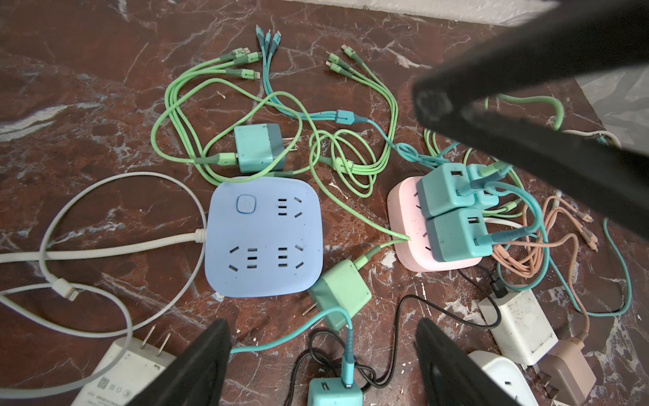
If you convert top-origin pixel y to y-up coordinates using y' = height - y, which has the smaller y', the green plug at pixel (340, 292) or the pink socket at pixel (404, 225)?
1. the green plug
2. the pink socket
1
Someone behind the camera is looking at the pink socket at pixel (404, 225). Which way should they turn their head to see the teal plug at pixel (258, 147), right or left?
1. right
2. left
2
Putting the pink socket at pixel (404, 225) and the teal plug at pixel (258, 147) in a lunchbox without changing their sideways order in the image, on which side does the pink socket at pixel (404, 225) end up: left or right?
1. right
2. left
1
